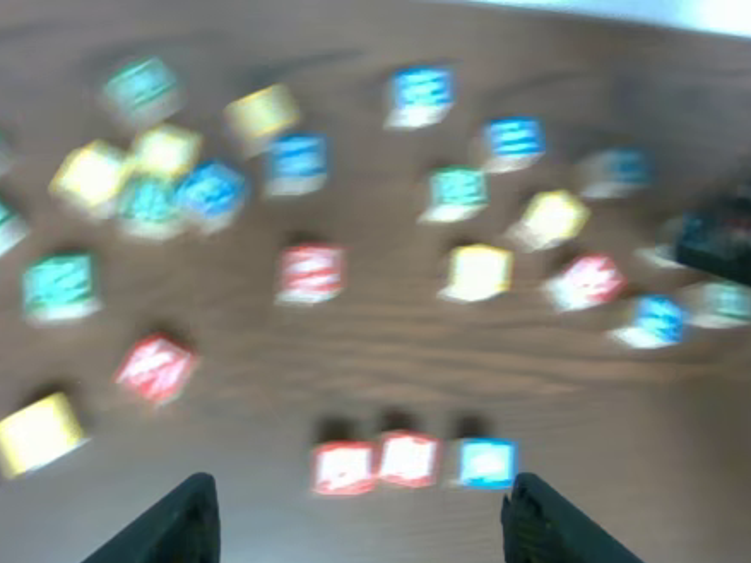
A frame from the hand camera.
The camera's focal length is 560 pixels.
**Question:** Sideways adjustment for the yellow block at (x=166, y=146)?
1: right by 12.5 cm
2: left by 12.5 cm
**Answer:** 2

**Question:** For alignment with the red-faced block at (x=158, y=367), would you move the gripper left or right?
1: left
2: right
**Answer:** 1

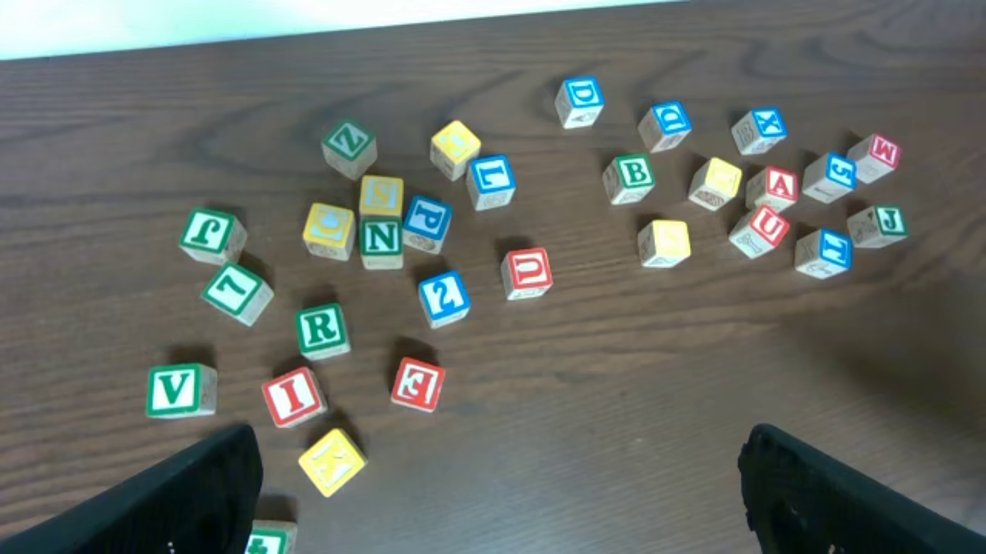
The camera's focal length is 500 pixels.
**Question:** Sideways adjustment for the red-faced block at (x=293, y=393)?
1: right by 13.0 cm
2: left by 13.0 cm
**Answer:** 2

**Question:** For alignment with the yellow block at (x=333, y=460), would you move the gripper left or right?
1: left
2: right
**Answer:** 1

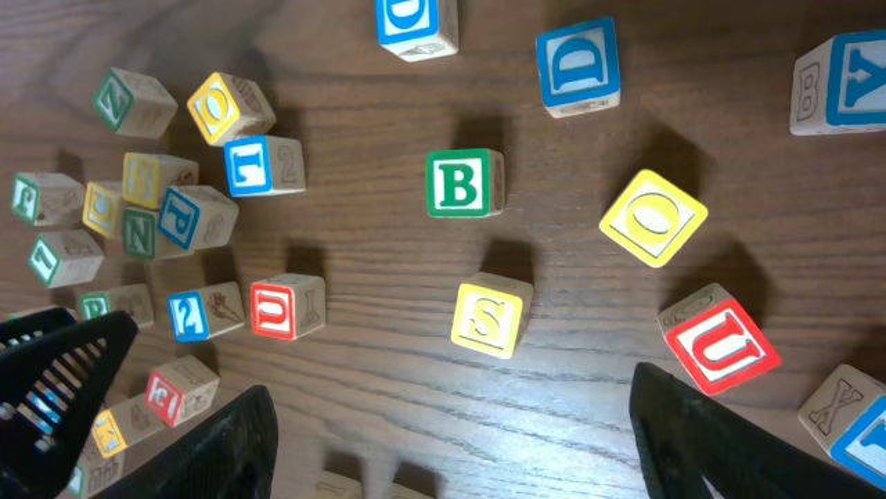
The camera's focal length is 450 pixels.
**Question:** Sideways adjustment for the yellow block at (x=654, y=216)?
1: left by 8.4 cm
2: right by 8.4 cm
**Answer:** 2

